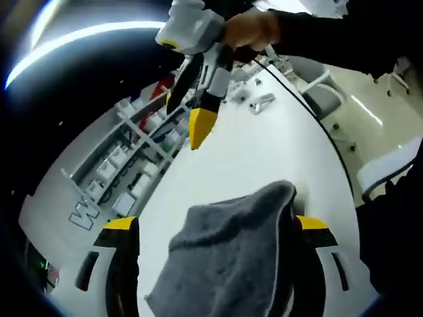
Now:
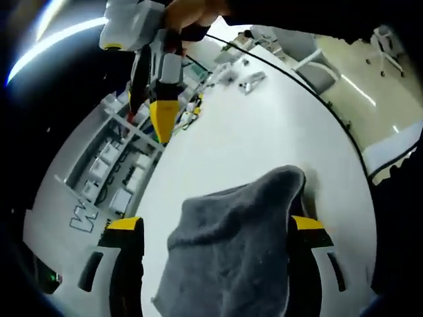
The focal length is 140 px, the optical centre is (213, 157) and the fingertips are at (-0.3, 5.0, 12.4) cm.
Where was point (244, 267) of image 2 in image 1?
[239, 266]
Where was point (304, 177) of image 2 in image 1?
[294, 190]
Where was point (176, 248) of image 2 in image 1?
[178, 249]
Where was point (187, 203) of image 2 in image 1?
[192, 210]
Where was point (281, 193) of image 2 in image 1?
[274, 204]
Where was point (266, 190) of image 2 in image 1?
[262, 201]
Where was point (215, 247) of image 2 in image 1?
[214, 248]
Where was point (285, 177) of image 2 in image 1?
[278, 190]
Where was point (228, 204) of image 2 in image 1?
[229, 211]
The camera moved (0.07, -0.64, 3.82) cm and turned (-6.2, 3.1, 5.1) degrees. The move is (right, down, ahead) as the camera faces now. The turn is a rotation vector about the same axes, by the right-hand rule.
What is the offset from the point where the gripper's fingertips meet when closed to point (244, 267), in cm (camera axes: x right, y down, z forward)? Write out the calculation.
Match in image 1: (239, 266)
Lens distortion: significant, but it mostly cancels in the depth
Without the rotation = (239, 266) rotated by (6.2, -3.1, -5.1) degrees = (238, 240)
Shift in y = 240 - 267 = -27 px
Pixels from centre = 240 - 157 = 83 px
Depth = (focal length · move down - pixels from centre · move ahead) / shift = (140 · (-0.64) - 83 · 3.82) / (-27) = (-89.6 - 317.06) / (-27) = -406.66 / (-27) = 15.1 cm
Right of the camera ≈ 4.4 cm
Down from the camera ≈ 15.6 cm
From the fingertips = (right, down, depth) - fingertips = (4.4, 15.6, 15.1) - (-0.3, 5.0, 12.4) = (4.7, 10.6, 2.7) cm
Between the fingers? no
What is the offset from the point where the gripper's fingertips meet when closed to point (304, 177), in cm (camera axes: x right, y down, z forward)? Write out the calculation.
Match in image 1: (294, 190)
Lens distortion: significant, but it mostly cancels in the depth
Without the rotation = (294, 190) rotated by (6.2, -3.1, -5.1) degrees = (285, 167)
Shift in x = 285 - 304 = -19 px
Pixels from centre = 285 - 213 = 72 px
Depth = (focal length · move right - pixels from centre · move ahead) / shift = (140 · 0.07 - 72 · 3.82) / (-19) = (9.8 - 275.04) / (-19) = -265.24 / (-19) = 14.0 cm
Right of the camera ≈ 10.8 cm
Down from the camera ≈ 2.3 cm
From the fingertips = (right, down, depth) - fingertips = (10.8, 2.3, 14.0) - (-0.3, 5.0, 12.4) = (11.1, -2.7, 1.6) cm
Between the fingers? no
